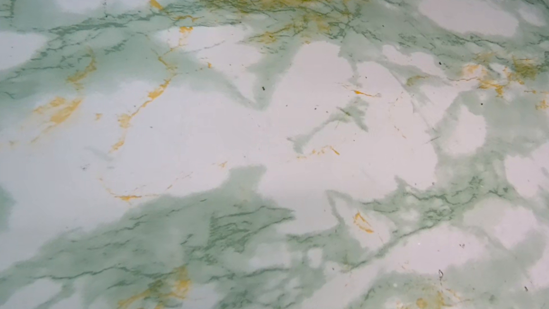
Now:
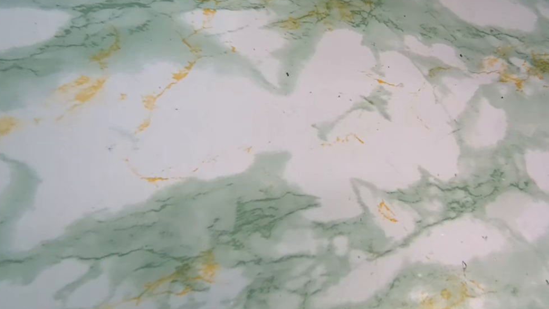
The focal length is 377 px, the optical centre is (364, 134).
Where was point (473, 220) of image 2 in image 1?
[450, 228]
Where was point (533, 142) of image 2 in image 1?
[513, 148]
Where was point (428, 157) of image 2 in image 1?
[405, 167]
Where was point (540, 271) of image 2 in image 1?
[518, 278]
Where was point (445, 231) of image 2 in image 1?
[422, 240]
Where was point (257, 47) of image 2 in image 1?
[233, 63]
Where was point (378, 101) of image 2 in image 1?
[355, 112]
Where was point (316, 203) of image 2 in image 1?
[290, 215]
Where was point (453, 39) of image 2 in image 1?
[432, 47]
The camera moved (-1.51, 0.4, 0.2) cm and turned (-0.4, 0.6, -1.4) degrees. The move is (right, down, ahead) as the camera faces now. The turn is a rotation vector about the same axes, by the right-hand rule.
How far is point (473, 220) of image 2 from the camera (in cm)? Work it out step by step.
Match in image 1: (450, 228)
Lens distortion: small, but non-square pixels can throw off triangulation
Depth ≈ 20.1 cm
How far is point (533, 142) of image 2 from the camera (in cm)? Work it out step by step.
Match in image 1: (513, 148)
Lens distortion: small
Corrected for the turn = (513, 148) rotated by (0.4, -0.6, 1.4) degrees = (508, 149)
Shift in x = 508 - 533 = -25 px
Pixels from centre = 508 - 364 = 144 px
Depth = (focal length · move right - pixels from centre · move ahead) / shift = (377 · (-1.51) - 144 · 0.2) / (-25) = (-569.27 - 28.8) / (-25) = -598.07 / (-25) = 23.9 cm
